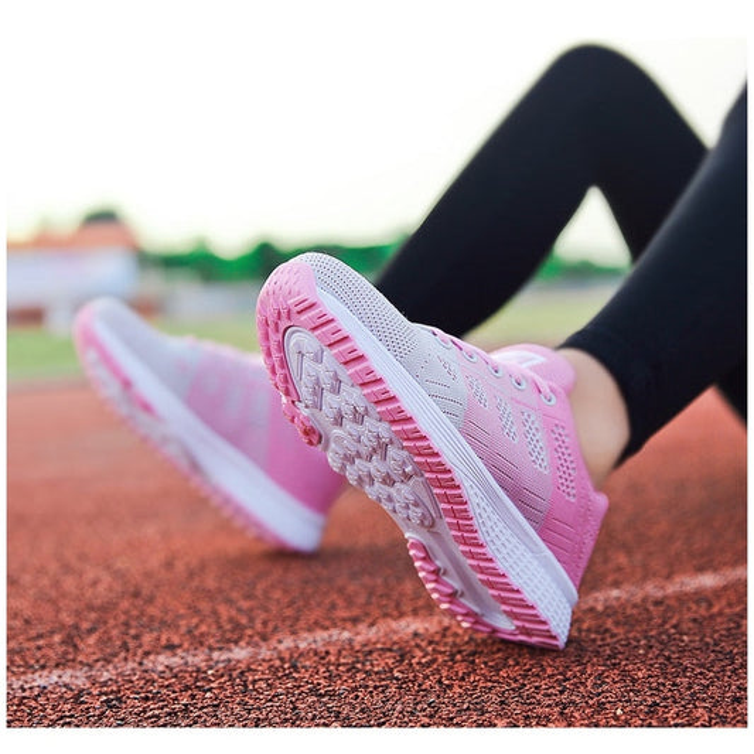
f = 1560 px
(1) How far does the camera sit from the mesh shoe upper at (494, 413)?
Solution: Close to 84.7 cm.
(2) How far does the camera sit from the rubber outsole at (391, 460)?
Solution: Close to 82.0 cm.
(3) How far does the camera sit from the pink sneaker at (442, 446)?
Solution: Close to 80.8 cm.
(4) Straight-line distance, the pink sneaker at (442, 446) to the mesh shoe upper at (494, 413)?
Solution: Roughly 5.1 cm.
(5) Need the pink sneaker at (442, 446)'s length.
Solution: My estimate is 23.8 cm.
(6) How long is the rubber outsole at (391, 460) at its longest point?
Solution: 23.9 cm or so.
